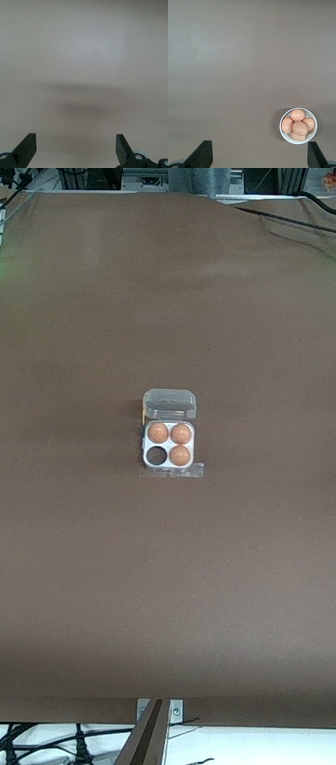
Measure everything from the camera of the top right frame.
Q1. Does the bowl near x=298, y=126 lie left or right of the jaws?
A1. Should be right.

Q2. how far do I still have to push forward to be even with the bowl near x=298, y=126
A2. Around 325 millimeters forward.

